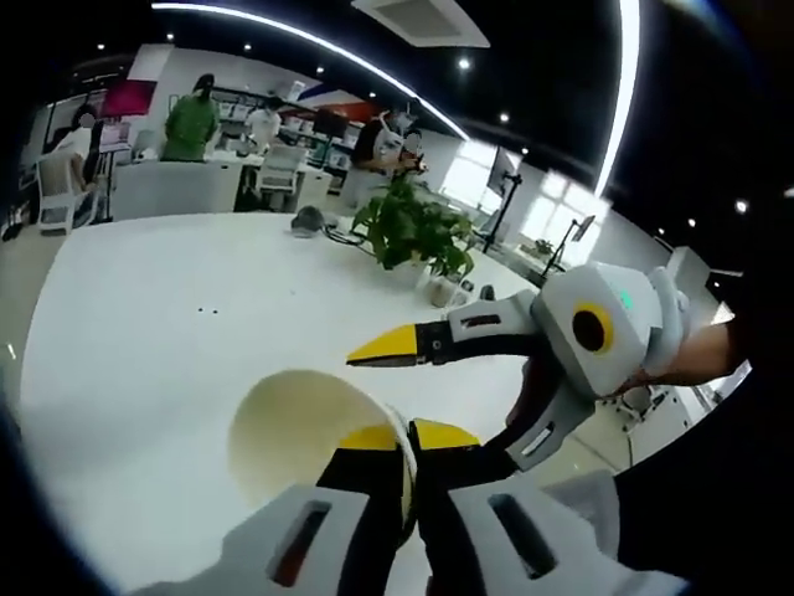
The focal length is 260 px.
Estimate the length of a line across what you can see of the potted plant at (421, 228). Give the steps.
Real size ≈ 22.4 cm
Endpoints: (399, 264), (437, 204)
Size in the image = √((437 − 399)² + (264 − 204)²) = 71 px
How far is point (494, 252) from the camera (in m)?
3.60
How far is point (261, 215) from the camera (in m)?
0.95
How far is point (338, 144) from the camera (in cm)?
441.2
